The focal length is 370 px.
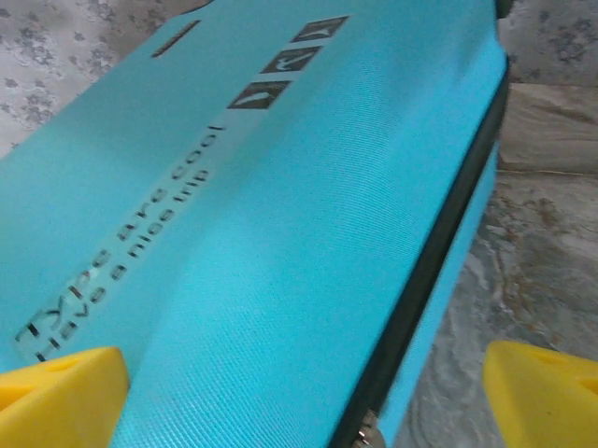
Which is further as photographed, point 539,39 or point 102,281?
point 539,39

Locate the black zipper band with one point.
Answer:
[439, 252]

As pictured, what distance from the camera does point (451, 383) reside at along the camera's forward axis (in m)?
0.251

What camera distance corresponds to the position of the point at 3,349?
123 mm

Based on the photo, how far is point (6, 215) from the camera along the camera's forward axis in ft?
0.625

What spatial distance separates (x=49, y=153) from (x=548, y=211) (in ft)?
1.231

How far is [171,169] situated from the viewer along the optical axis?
152 mm

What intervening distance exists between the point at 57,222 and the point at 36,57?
1.628 feet

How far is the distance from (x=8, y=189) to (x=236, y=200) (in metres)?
0.178

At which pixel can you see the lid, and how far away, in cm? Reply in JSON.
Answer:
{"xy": [234, 216], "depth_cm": 12.0}

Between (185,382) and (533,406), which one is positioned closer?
(533,406)

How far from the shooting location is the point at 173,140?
16.8 centimetres

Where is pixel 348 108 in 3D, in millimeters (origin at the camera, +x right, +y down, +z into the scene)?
(19, -45, 143)

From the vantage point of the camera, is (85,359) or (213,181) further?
(213,181)

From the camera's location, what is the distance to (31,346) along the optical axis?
118 millimetres

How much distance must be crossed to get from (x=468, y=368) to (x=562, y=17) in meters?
0.360

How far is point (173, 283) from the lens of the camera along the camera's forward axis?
0.111m

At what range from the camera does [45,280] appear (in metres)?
0.138

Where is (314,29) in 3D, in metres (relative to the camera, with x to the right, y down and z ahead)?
(0.007, -0.100, 0.185)
